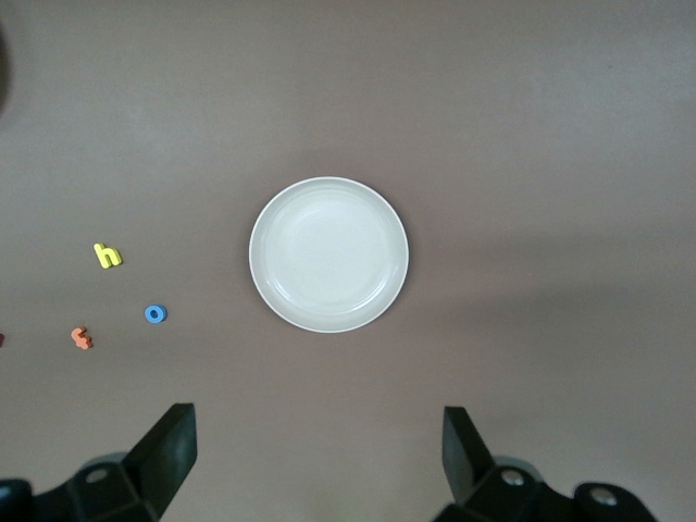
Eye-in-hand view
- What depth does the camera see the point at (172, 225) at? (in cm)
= 54.3
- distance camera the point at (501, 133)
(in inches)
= 20.2
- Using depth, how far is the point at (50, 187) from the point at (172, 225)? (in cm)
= 16.2
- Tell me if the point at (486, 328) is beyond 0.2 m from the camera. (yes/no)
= yes
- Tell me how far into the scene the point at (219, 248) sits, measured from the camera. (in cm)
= 54.8
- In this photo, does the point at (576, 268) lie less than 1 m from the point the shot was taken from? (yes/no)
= yes
